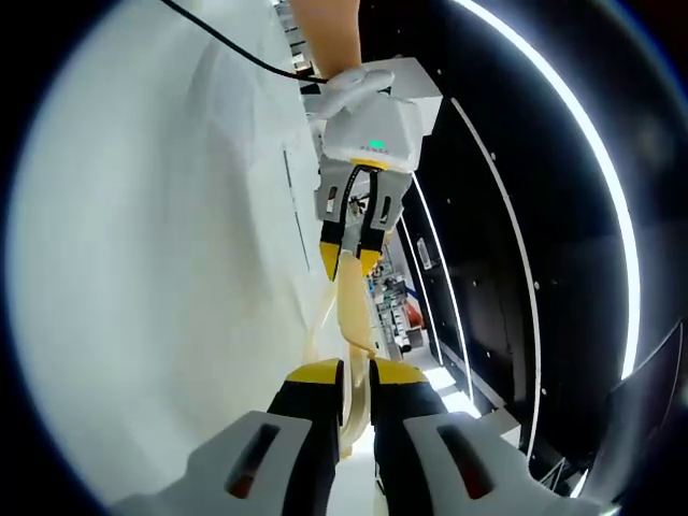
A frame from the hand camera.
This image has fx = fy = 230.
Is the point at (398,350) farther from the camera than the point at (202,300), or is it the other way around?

point at (398,350)

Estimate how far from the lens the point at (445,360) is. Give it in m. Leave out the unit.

5.83

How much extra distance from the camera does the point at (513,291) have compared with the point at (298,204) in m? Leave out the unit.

2.38

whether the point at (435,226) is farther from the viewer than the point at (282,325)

Yes

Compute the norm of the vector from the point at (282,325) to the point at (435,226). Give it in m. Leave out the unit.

5.37

